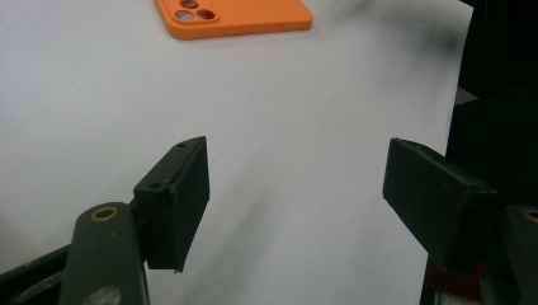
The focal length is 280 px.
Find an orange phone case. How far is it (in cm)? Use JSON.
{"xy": [197, 19], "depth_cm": 24.2}
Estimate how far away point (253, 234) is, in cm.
15.9
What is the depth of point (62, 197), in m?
0.146
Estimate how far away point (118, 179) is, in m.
0.159
